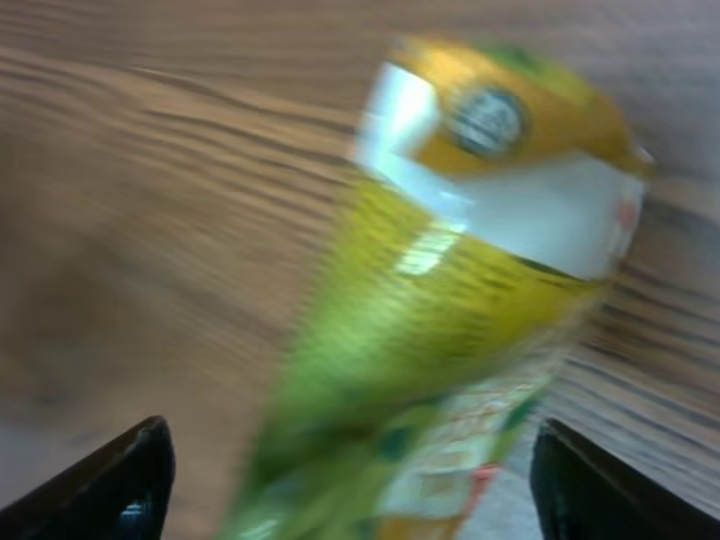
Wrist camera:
[INFO] estimated depth of the spot at (x=581, y=236) (meters): 0.081
[INFO] more remote of the spot at (x=486, y=225) and the spot at (x=543, y=414): spot at (x=543, y=414)
[INFO] the spot at (x=219, y=372) distance to camera (meters): 0.186
[INFO] the spot at (x=549, y=78) observed depth (meters): 0.071
[INFO] 3D dist the spot at (x=581, y=236) to the spot at (x=219, y=372) (meters): 0.146
[INFO] the spot at (x=570, y=449) depth value (meters): 0.080
[INFO] camera-to-spot at (x=201, y=242) distance (meters): 0.183
[INFO] distance from the spot at (x=570, y=449) to the spot at (x=201, y=242) (meters): 0.145
